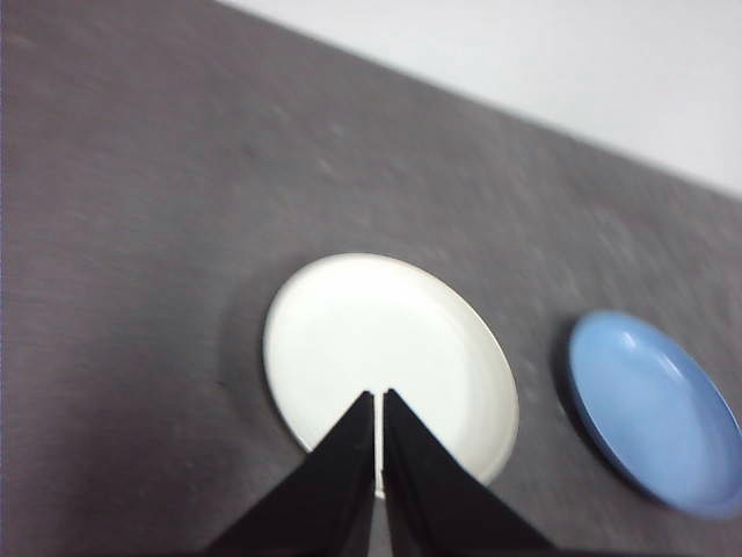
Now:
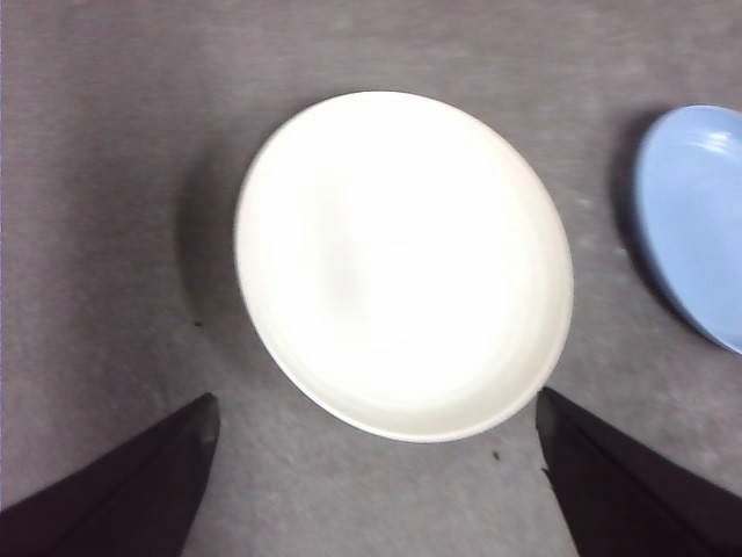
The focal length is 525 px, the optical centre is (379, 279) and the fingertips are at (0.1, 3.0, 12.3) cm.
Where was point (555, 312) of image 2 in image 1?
[504, 416]
